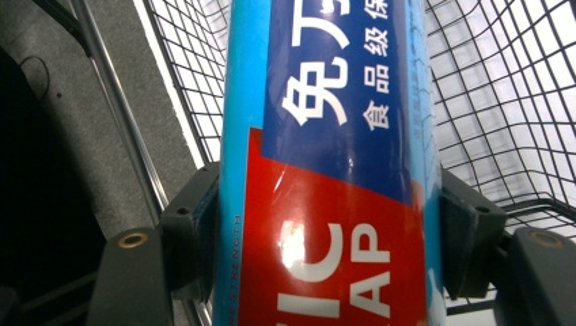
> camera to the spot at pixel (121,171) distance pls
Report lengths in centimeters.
~107.4 cm
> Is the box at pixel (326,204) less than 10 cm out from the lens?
Yes
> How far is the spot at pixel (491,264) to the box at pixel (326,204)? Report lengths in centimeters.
~4.7 cm
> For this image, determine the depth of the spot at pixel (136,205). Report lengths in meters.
~1.071 m
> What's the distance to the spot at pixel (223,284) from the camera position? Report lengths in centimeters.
~6.7 cm
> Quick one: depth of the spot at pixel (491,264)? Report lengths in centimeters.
~7.2 cm
